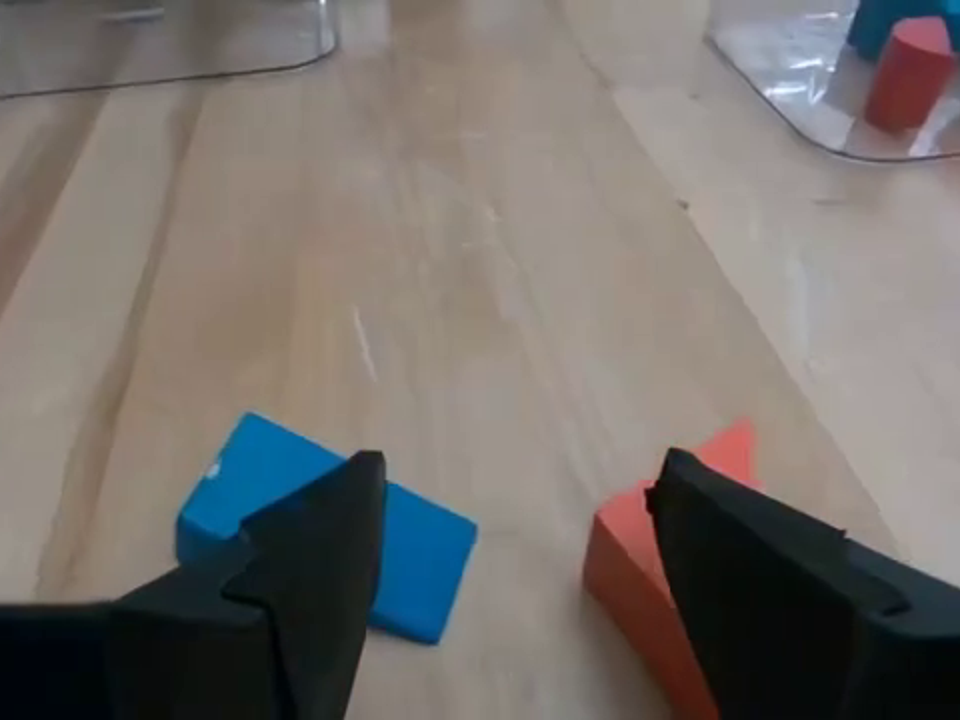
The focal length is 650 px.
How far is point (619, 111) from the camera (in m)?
0.287
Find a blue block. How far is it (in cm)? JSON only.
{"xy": [273, 461], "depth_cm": 14.1}
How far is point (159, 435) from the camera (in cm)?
17.4
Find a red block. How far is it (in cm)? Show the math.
Position in the image: (917, 61)
Opposite edges: (881, 63), (945, 86)
Apparent size = √((945 - 881)² + (86 - 63)²) = 68 px
Actual size ≈ 2.5 cm
Distance = focal length · actual size / apparent size = 650 · 2.5 / 68 = 23.9 cm
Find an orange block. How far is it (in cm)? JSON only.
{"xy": [625, 579], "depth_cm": 12.7}
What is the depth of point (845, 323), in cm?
19.3
